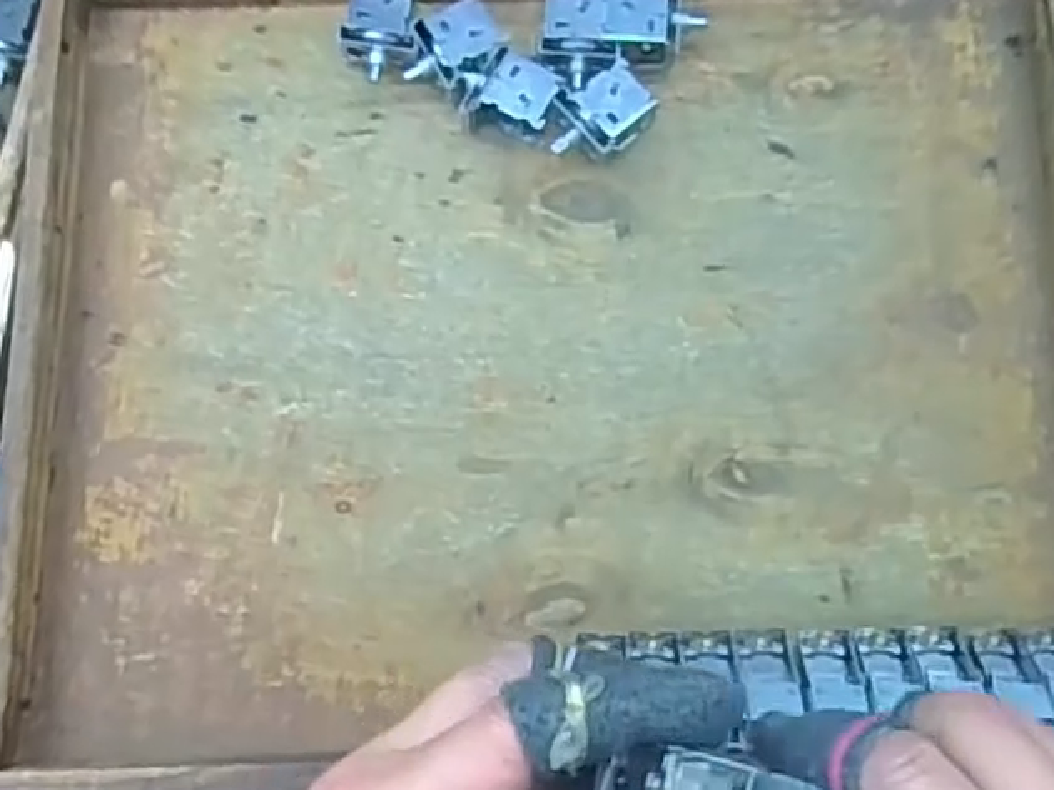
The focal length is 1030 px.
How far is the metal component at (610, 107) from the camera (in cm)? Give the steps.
Opposite edges: (550, 150), (649, 90)
Real span ≈ 5.7 cm
Span in pixels = √((649 - 550)² + (150 - 90)²) = 116 px
Depth = focal length × real span / span in pixels = 1030 × 5.7 / 116 = 50.6 cm
